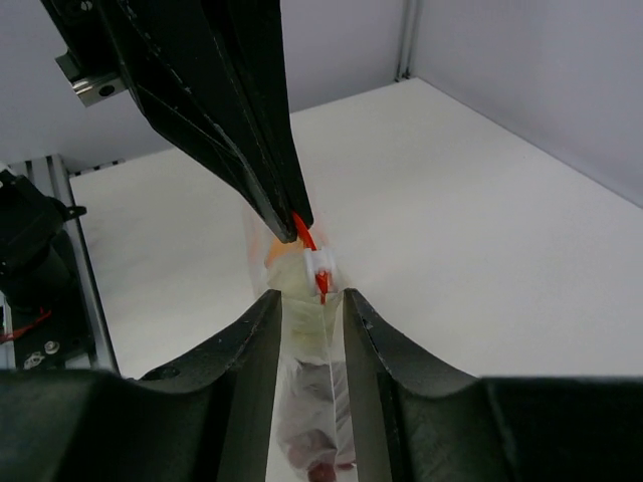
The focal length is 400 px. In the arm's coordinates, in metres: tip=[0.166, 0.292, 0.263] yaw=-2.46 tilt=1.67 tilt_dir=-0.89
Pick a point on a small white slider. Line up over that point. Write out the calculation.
Small white slider: pixel (319, 263)
Where the gripper would land: (311, 300)
Gap right in the image ≈ 0.003 m
Gap up in the image ≈ 0.005 m
Image right, in the arm's axes = (cos(yaw), sin(yaw)) = (cos(-2.46), sin(-2.46)) = (-0.777, -0.630)
Image up, in the arm's axes = (-sin(yaw), cos(yaw)) = (0.630, -0.777)
Move = gap right × image right + gap up × image up = 0.003 × (-0.777, -0.630) + 0.005 × (0.630, -0.777) = (0.001, -0.006) m
Goal = tip + move = (0.166, 0.292) + (0.001, -0.006) = (0.167, 0.286) m
Length of the move = √(0.001² + (-0.006)²) = 0.006 m
Lined up already (within 0.02 m)? 0.006 < 0.02, so yes
